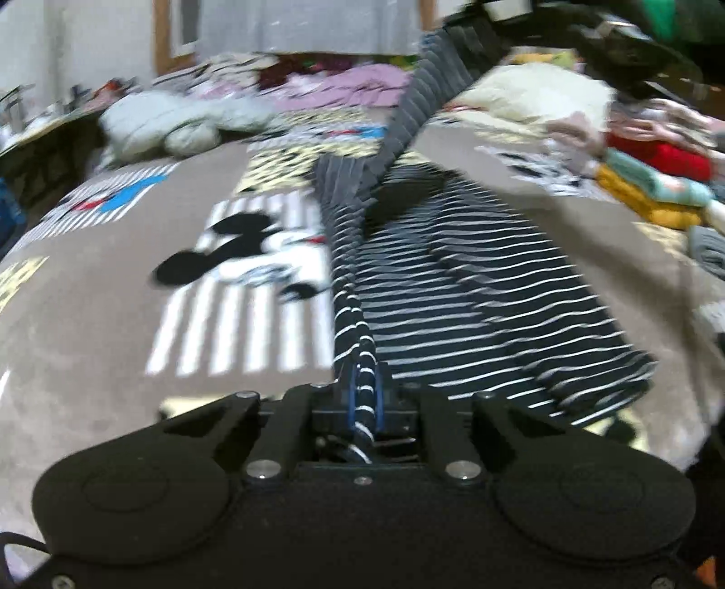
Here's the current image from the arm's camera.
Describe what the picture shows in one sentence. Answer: A black gripper holds dark, white-striped fabric over a bed with a cartoon-print cover, with folded cloths stacked on the right and more bedding piled at the back.
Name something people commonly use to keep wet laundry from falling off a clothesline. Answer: Clothespins
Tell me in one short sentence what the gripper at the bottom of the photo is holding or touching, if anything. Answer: It is gripping a piece of dark fabric with white stripes.
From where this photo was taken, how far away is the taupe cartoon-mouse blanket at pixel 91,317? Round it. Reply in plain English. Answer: 0.22 m.
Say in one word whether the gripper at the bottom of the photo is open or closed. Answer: Closed
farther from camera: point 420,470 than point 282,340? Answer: No
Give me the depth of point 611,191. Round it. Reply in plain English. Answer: Its depth is about 0.50 m.
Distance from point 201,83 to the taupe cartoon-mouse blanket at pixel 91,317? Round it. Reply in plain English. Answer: They're about 1.40 m apart.
